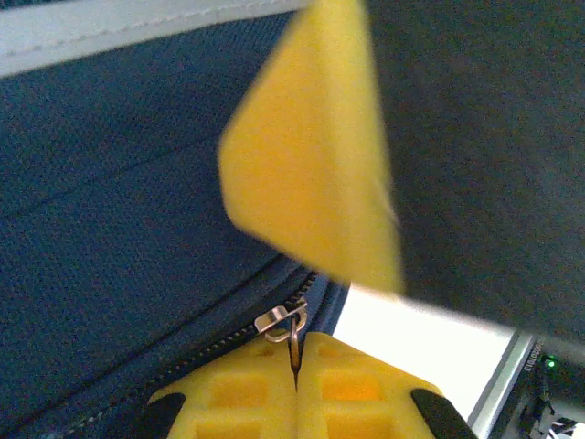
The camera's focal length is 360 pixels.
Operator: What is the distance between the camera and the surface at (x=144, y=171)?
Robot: 6.5 centimetres
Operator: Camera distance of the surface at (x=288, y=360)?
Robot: 7.6 centimetres
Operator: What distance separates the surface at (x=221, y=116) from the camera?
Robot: 6.9 centimetres
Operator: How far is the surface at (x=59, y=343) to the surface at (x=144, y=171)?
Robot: 3.2 centimetres
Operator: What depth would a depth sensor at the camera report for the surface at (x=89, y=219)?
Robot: 6.1 centimetres
